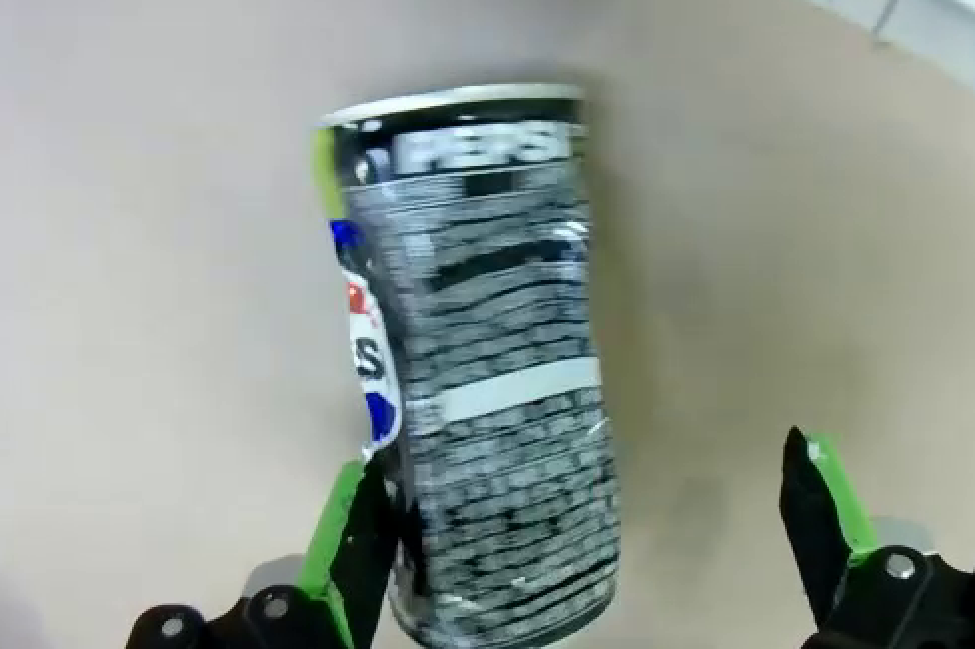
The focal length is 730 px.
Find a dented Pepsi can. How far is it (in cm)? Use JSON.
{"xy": [462, 220], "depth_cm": 12.2}
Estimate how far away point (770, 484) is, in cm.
17.4
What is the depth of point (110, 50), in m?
0.154
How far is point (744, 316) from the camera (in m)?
0.163
